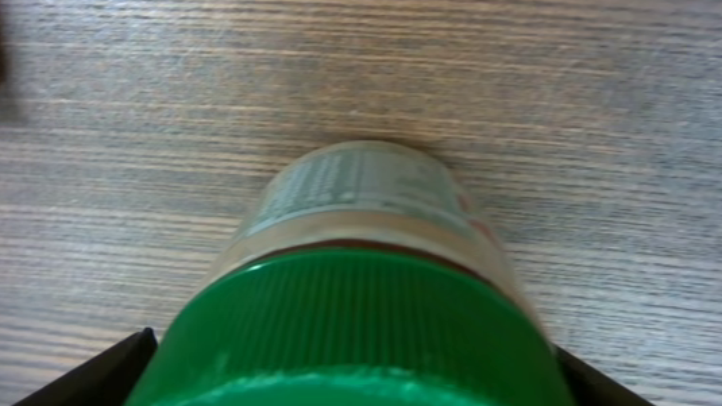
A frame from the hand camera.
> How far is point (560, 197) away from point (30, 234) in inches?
roughly 6.3 in
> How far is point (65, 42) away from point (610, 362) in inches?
roughly 7.3 in
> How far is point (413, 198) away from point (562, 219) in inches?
roughly 2.2 in
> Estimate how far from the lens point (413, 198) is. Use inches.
3.6 in.
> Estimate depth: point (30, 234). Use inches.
Maybe 5.3 in.
